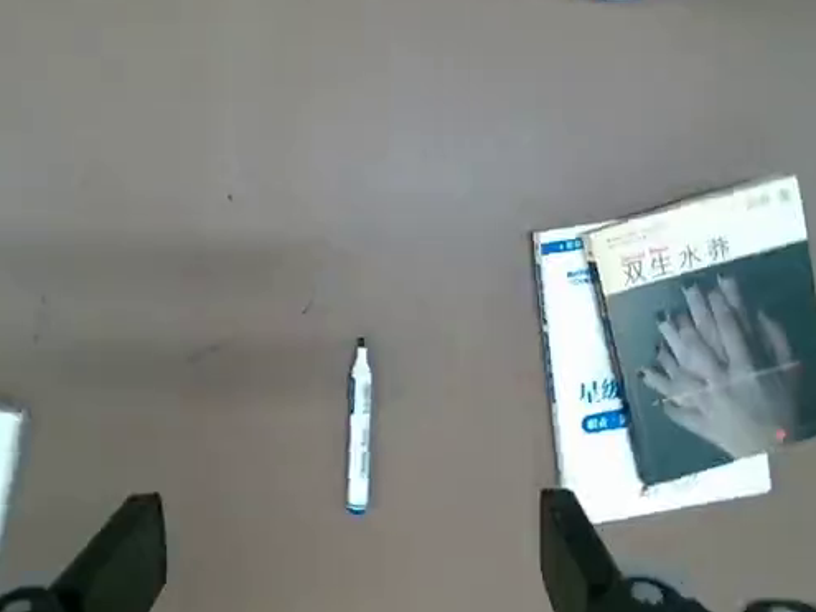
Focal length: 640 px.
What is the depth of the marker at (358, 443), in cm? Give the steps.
Real size ≈ 13.8 cm
Opposite edges: (357, 513), (361, 339)
Size in the image = √((361 - 357)² + (513 - 339)²) = 174 px
Depth = focal length × real size / size in the image = 640 × 13.8 / 174 = 50.8 cm
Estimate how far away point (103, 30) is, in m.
0.455
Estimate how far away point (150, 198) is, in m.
0.468
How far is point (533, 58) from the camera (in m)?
0.487
